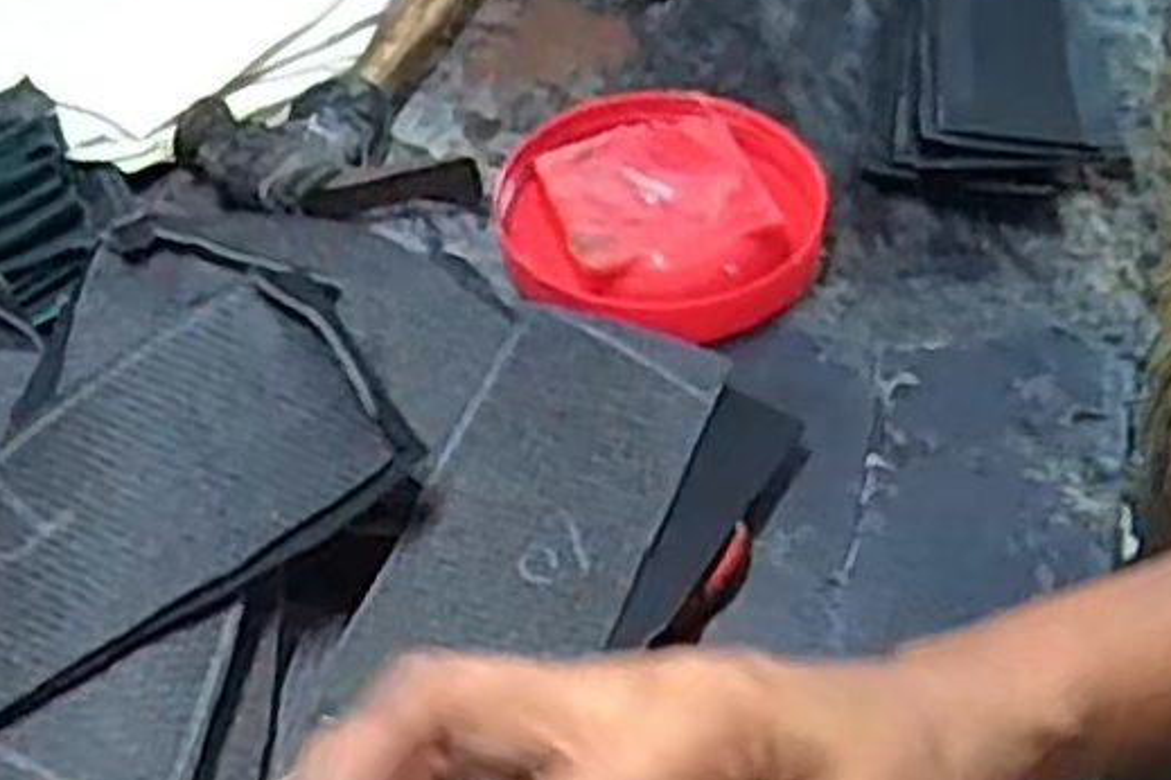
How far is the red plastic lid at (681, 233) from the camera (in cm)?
55.5
